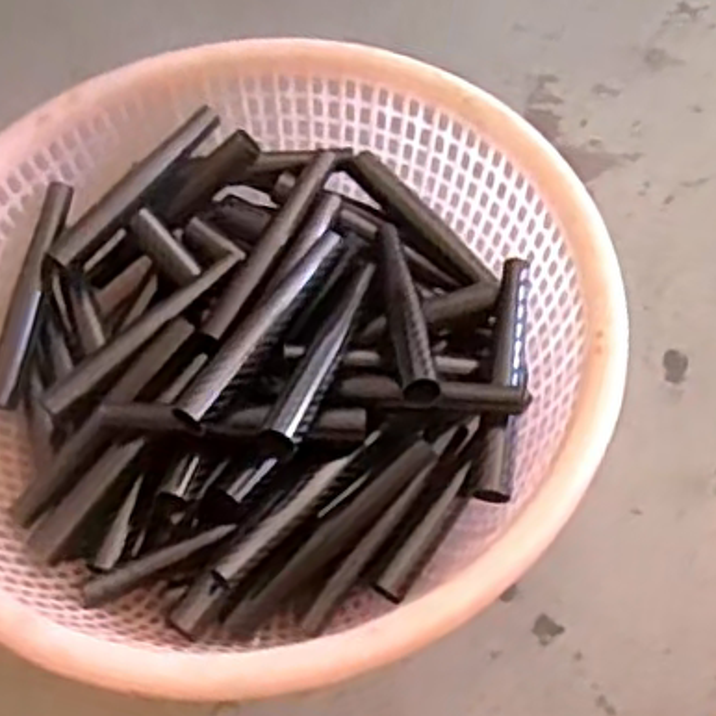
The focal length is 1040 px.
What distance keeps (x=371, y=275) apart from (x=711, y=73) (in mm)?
357

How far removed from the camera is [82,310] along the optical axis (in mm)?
657

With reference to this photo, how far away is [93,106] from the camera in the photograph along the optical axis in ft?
2.18

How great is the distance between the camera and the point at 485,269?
2.159 feet

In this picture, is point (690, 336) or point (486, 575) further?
point (690, 336)

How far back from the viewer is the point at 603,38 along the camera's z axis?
2.728 ft

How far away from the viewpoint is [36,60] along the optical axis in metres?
0.85

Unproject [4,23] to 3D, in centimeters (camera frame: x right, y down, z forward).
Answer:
(-30.0, -28.5, 88.1)

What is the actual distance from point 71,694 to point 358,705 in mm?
163

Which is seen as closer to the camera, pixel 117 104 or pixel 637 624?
pixel 637 624

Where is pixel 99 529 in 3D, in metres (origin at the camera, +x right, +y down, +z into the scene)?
(-0.149, 0.099, 0.604)

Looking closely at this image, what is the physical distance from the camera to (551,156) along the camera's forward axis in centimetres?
60.3

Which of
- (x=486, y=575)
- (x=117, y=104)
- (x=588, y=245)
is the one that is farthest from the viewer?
(x=117, y=104)

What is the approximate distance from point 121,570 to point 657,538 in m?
0.31

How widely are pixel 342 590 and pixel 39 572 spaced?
166 millimetres

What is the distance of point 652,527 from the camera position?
0.63 m

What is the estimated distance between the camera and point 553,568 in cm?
61.8

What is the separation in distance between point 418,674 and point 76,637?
7.68 inches

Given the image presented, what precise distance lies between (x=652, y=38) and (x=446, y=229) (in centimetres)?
29.0

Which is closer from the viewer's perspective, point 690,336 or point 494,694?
point 494,694

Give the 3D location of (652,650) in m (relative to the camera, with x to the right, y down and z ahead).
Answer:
(0.166, 0.165, 0.595)

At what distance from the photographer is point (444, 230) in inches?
26.62

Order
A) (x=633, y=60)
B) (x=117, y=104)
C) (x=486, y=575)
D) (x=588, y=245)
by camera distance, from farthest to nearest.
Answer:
(x=633, y=60) → (x=117, y=104) → (x=588, y=245) → (x=486, y=575)
